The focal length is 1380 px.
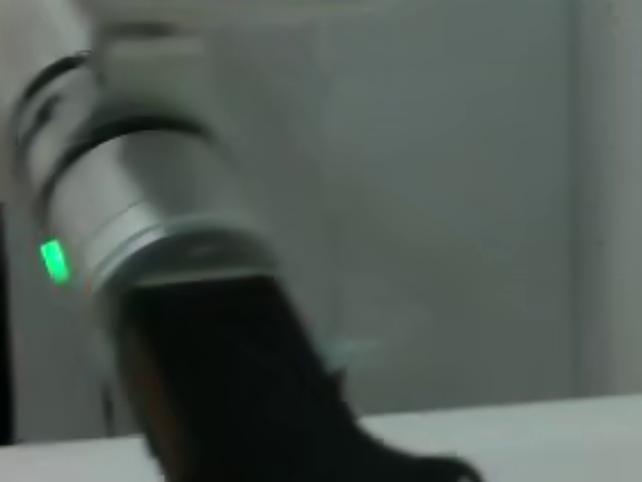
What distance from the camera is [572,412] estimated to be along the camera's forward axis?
2.322 ft

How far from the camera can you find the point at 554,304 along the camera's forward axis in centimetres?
212.4

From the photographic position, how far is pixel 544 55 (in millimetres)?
2004

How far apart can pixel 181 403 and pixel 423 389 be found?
185.0cm

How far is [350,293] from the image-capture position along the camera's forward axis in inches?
83.18

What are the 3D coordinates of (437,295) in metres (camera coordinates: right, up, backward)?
(0.179, -0.084, -2.117)

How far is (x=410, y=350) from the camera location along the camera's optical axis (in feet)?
7.032

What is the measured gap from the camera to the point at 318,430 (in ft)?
1.082

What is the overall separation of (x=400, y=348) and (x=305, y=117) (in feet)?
1.282

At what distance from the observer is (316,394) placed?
0.340 meters

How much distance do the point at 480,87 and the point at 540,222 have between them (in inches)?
8.93

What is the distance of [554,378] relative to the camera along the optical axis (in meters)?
2.161

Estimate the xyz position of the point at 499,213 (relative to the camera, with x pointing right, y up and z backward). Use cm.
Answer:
(26.9, 4.2, -208.2)

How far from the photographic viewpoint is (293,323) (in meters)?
0.362

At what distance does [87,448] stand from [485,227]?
1.457 m

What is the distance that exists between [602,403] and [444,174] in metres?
1.355

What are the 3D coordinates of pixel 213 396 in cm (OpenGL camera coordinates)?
(-2.6, -3.8, -33.6)
